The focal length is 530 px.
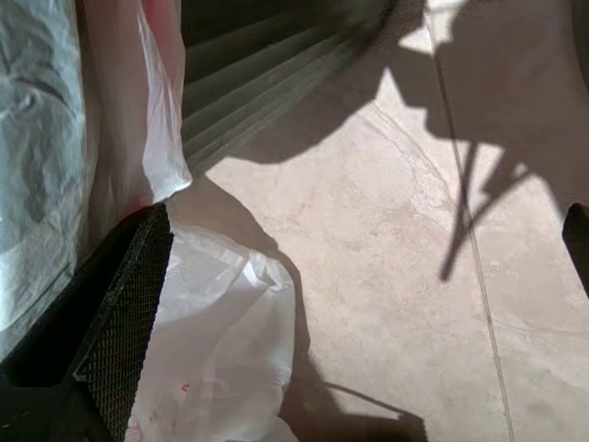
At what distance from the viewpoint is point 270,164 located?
0.41 m

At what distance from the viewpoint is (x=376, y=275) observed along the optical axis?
1.358 ft

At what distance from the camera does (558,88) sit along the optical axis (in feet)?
1.00

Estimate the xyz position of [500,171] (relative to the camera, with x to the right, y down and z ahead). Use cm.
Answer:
(13.4, -3.2, 33.9)

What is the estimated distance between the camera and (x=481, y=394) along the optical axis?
42.4 cm

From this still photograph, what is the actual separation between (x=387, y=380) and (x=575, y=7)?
12.59 inches

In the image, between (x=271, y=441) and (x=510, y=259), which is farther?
(x=271, y=441)

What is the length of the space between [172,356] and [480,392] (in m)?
0.25

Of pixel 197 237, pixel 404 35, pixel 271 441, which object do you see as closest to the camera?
pixel 404 35

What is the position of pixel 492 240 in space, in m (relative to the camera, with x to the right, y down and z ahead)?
(0.137, 0.013, 0.361)

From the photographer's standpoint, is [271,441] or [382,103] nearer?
[382,103]

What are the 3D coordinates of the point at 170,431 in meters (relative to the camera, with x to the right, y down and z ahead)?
(-0.099, 0.169, 0.429)

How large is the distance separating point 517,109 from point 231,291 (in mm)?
242

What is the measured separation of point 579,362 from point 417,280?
5.16 inches

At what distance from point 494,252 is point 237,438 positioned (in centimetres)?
24.6

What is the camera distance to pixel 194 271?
38.1 centimetres

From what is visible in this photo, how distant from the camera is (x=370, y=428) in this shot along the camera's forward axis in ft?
1.64

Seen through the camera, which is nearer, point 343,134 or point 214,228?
point 343,134

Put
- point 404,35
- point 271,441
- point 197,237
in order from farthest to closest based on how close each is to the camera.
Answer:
point 271,441
point 197,237
point 404,35

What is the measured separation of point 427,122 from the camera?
0.35 metres

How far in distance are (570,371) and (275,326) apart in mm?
226

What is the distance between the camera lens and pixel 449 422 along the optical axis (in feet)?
1.49

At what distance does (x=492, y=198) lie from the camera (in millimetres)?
348
